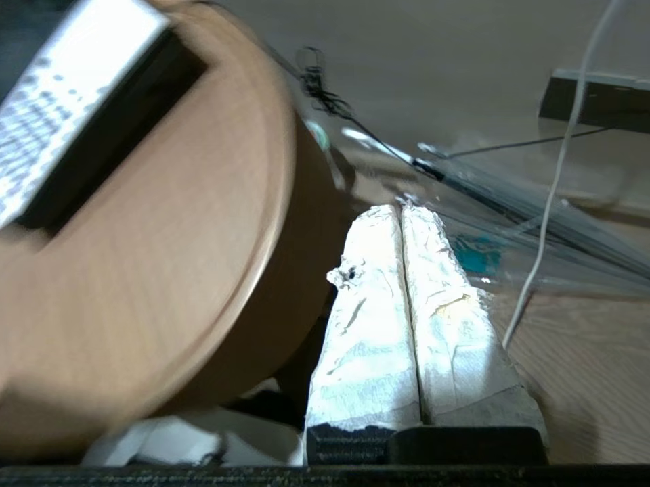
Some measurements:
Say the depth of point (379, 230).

Roughly 103 millimeters.

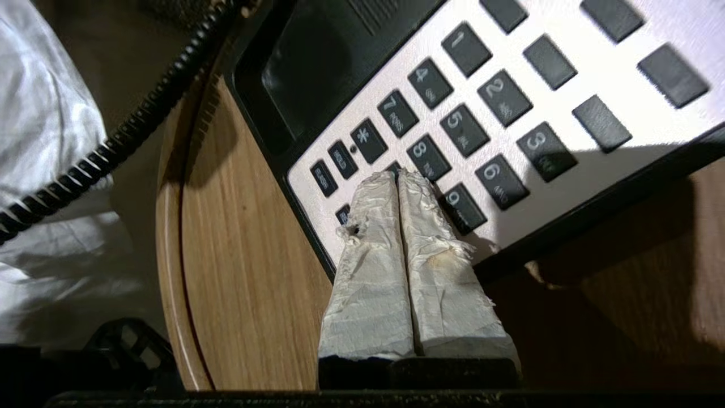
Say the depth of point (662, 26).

Roughly 88 millimeters.

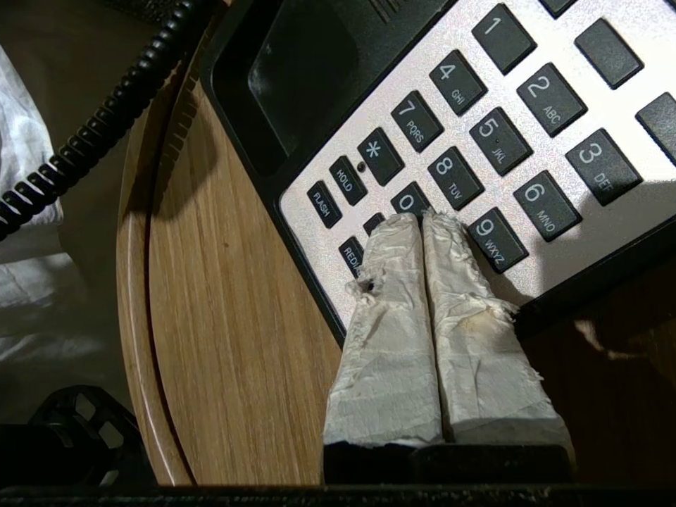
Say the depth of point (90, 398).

Roughly 478 millimeters.

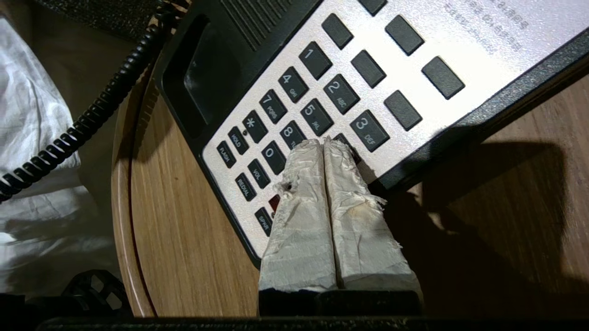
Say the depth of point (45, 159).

Roughly 224 millimeters.

